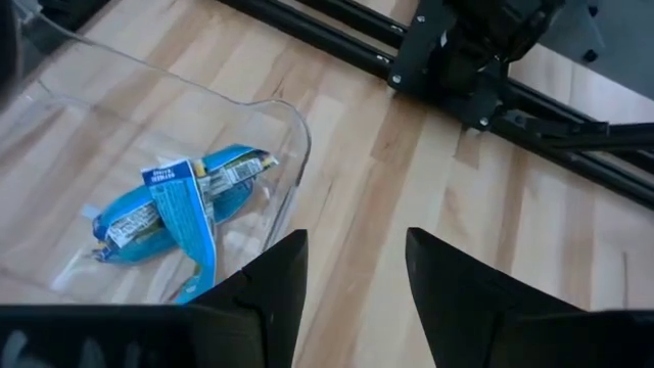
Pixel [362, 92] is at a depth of 14.6in.
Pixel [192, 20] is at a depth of 14.2in.
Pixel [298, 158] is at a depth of 12.8in.
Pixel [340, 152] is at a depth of 13.2in.
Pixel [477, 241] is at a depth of 13.0in.
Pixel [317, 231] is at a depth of 11.8in.
